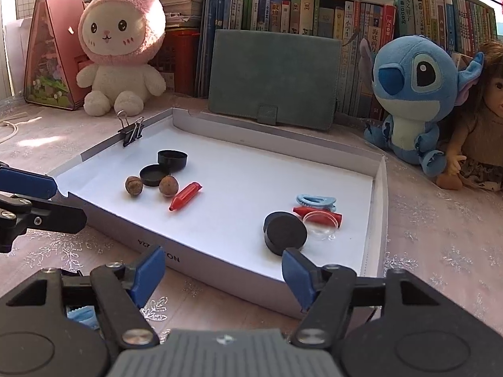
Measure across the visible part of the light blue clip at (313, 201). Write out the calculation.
True span ≈ 3.6 cm
Opposite edges: (296, 200), (333, 204)
Apparent span = √((333 - 296)² + (204 - 200)²) = 37 px
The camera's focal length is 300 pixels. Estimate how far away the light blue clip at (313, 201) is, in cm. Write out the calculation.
Depth = focal length · true span / apparent span = 300 · 3.6 / 37 = 29.2 cm
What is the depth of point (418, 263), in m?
0.219
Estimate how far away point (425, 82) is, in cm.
30.5
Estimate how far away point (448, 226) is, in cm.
26.1
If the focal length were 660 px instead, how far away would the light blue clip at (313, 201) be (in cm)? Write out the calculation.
Depth = focal length · true span / apparent span = 660 · 3.6 / 37 = 64.2 cm
